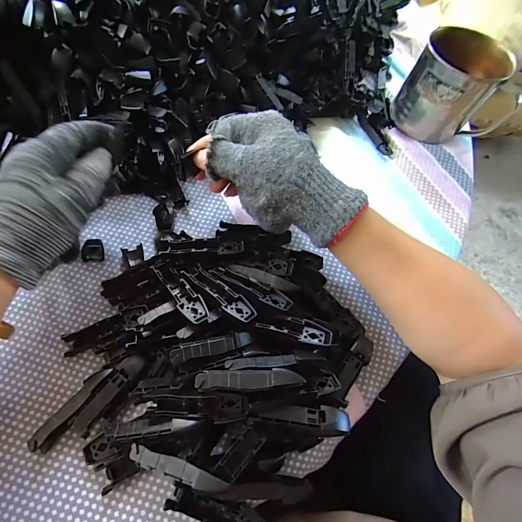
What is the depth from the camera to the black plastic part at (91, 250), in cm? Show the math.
Edge pixels: (80, 250), (104, 250)
Actual span across the view ≈ 2.2 cm
Span in pixels = 104 - 80 = 24 px
Focal length ≈ 330 px
Distance = focal length * actual span / span in pixels = 330 * 2.2 / 24 = 30.3 cm
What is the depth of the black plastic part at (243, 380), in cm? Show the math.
Edge pixels: (194, 381), (304, 378)
Actual span across the view ≈ 7.0 cm
Span in pixels = sqrt((304 - 194)^2 + (381 - 378)^2) = 110 px
Distance = focal length * actual span / span in pixels = 330 * 7.0 / 110 = 21.0 cm
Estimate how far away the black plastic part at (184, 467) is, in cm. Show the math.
Edge pixels: (130, 448), (227, 488)
Actual span across the view ≈ 6.6 cm
Span in pixels = sqrt((227 - 130)^2 + (488 - 448)^2) = 105 px
Distance = focal length * actual span / span in pixels = 330 * 6.6 / 105 = 20.7 cm
